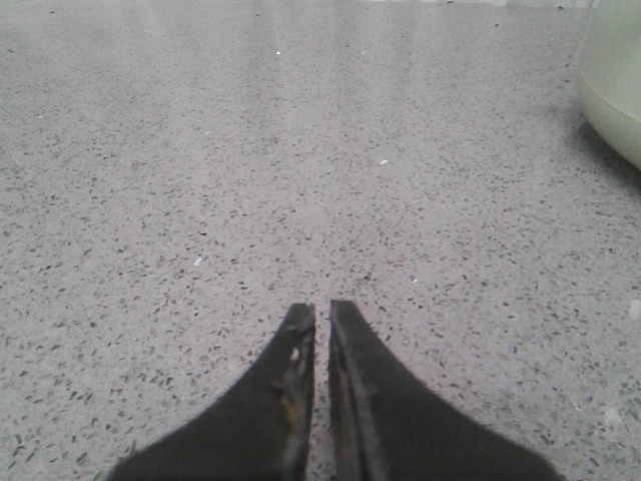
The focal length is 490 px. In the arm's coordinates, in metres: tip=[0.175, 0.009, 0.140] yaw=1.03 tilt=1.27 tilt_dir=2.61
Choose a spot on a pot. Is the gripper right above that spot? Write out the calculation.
Pot: at (613, 81)
Spot straight below the gripper: (316, 445)
Gap right in the image ≈ 0.140 m
Gap up in the image ≈ 0.160 m
Image right, in the arm's axes = (cos(yaw), sin(yaw)) = (cos(1.03), sin(1.03)) = (0.515, 0.857)
Image up, in the arm's axes = (-sin(yaw), cos(yaw)) = (-0.857, 0.515)
Move = gap right × image right + gap up × image up = 0.140 × (0.515, 0.857) + 0.160 × (-0.857, 0.515) = (-0.065, 0.202) m
New position = tip + move = (0.175, 0.009) + (-0.065, 0.202) = (0.110, 0.211) m
Length of the move = √((-0.065)² + 0.202²) = 0.212 m
Lined up (within 0.02 m)? 0.212 ≥ 0.02, so no
